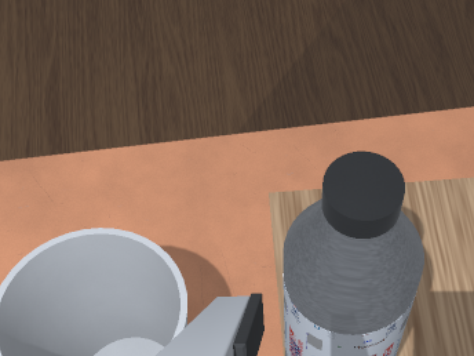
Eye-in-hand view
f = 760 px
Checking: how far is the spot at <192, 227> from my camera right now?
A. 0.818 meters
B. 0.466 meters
B.
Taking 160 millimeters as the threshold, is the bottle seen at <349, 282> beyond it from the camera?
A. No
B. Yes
B.
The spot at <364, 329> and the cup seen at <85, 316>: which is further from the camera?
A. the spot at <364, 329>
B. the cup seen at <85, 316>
B.
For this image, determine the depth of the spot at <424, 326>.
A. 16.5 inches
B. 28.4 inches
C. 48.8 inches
A.
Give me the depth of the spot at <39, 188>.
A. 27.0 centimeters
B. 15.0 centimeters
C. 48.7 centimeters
C.
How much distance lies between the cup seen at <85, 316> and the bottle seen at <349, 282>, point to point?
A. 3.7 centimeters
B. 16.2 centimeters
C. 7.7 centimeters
B.
